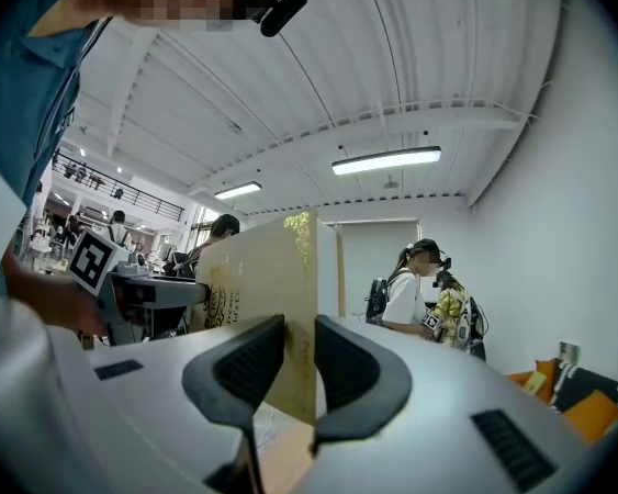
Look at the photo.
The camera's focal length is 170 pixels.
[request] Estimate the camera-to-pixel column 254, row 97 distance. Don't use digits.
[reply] one hundred twenty-four centimetres
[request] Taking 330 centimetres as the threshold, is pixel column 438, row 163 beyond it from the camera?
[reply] no
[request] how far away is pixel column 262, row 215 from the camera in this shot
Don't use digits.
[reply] four hundred fifty-two centimetres
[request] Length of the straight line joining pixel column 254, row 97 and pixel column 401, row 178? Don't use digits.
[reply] two hundred thirty-two centimetres
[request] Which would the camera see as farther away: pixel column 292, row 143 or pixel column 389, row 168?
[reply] pixel column 389, row 168
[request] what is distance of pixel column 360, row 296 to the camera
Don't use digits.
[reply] three hundred twenty-two centimetres
